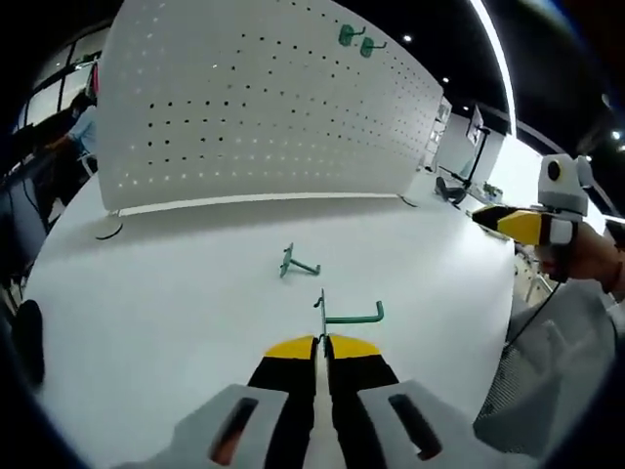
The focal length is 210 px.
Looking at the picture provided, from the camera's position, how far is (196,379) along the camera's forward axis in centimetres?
10.1

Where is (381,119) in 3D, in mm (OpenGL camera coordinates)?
(133, 247, -361)

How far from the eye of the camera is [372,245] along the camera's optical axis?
1.005 ft

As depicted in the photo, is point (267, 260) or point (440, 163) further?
point (440, 163)

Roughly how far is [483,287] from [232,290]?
1.362 feet

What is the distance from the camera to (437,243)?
38.2 cm

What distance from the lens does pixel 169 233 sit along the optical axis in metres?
0.211

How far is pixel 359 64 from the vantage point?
0.257 metres

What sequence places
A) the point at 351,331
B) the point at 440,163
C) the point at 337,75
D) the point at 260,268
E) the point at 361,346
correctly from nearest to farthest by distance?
the point at 361,346
the point at 351,331
the point at 260,268
the point at 337,75
the point at 440,163

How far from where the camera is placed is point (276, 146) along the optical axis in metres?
0.293

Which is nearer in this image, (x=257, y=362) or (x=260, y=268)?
(x=257, y=362)

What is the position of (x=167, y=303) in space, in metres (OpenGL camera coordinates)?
(-0.132, -0.057, -0.141)

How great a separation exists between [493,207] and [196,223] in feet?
1.137

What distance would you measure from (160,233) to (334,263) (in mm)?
226

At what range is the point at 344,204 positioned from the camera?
0.410m

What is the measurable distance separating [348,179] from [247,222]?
242 mm

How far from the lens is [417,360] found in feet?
0.516
